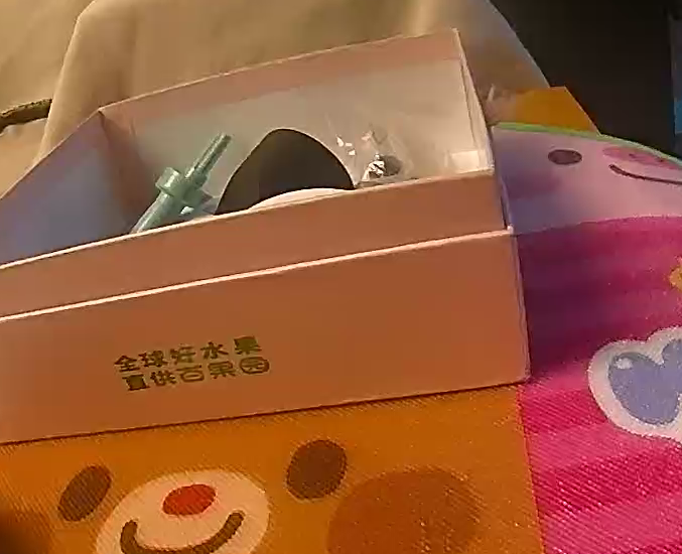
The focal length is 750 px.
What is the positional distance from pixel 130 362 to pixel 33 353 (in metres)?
0.034

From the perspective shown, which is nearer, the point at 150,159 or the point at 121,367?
the point at 121,367

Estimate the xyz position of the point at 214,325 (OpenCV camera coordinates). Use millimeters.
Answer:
(-37, 14, 217)

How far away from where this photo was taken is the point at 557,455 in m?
0.190

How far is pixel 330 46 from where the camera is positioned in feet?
1.626

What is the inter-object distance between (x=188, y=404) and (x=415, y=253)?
89 mm

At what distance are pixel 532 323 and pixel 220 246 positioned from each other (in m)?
0.107

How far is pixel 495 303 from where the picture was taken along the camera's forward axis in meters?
0.205

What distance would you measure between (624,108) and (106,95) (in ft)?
2.659

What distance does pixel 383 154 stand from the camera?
369 mm

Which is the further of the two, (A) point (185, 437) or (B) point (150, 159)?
(B) point (150, 159)

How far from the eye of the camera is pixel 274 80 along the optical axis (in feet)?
1.230

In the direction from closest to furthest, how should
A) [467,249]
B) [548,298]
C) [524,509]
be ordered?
[524,509] → [467,249] → [548,298]

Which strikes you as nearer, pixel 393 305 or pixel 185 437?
pixel 393 305

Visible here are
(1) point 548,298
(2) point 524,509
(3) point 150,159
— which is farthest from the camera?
(3) point 150,159

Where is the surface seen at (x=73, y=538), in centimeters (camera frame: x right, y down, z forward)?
(-8.0, 7.5, 20.3)

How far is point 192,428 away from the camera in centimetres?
23.6

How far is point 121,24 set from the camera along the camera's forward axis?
1.632 feet

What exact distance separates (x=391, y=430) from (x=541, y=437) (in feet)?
0.143

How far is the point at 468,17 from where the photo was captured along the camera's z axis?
0.469 m

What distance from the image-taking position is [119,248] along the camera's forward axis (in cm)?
21.0

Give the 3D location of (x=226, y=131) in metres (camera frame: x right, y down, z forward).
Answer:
(-0.060, -0.077, 0.388)
